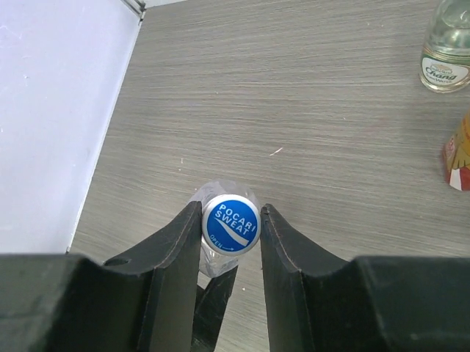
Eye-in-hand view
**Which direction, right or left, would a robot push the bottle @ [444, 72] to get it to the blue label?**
Left

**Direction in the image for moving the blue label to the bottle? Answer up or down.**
Up

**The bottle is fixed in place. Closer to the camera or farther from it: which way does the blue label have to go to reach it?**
Farther

